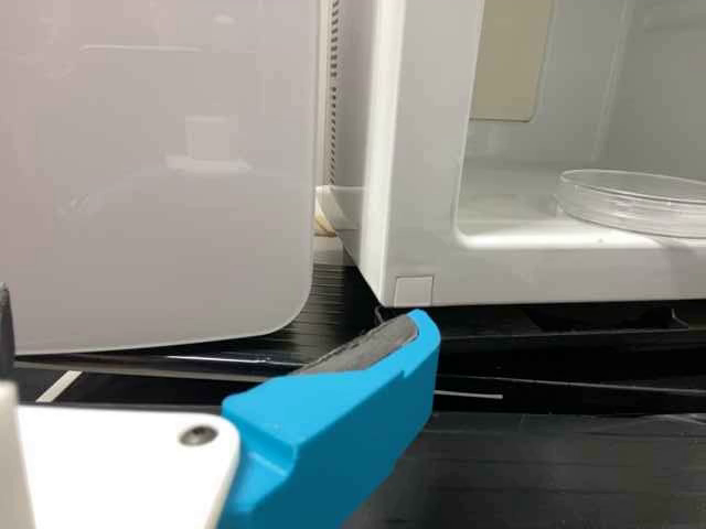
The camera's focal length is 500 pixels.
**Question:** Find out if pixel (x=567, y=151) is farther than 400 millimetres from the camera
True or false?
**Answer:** true

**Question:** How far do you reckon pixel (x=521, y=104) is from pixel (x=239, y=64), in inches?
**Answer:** 14.3 inches

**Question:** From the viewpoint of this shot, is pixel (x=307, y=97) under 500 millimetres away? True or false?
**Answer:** true

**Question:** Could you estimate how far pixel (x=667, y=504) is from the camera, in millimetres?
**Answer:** 182 millimetres

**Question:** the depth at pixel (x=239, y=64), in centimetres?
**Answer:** 22.4 centimetres

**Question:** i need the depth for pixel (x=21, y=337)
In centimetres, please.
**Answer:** 26.4 centimetres

